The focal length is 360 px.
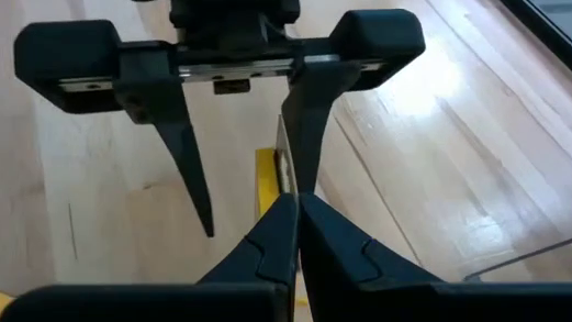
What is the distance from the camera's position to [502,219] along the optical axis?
0.302 m

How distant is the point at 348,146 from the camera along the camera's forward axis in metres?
0.300

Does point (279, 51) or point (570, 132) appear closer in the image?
point (279, 51)

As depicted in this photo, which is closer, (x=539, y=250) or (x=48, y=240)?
(x=48, y=240)

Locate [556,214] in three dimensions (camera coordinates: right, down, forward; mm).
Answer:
(237, 47, 322)

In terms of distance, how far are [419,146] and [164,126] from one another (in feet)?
0.764

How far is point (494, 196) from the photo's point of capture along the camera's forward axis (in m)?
0.313

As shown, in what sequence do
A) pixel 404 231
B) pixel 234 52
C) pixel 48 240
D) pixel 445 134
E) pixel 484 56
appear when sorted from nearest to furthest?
1. pixel 234 52
2. pixel 48 240
3. pixel 404 231
4. pixel 445 134
5. pixel 484 56

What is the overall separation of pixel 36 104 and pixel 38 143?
0.109ft

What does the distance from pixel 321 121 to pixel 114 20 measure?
0.749ft

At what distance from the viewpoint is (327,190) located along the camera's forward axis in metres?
0.275

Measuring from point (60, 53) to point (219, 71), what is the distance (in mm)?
69

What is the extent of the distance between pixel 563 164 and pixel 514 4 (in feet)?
0.871

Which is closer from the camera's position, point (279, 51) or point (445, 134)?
point (279, 51)

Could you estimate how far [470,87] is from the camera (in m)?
0.386

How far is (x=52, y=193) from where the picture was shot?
0.719ft

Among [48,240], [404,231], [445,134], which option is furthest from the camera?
[445,134]

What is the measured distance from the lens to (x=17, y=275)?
0.193 m

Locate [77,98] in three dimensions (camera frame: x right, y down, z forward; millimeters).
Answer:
(-97, -29, 162)

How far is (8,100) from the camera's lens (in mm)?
240

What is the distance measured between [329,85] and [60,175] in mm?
180

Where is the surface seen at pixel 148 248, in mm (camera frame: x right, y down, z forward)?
(-86, 55, 222)

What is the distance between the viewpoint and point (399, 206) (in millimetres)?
284
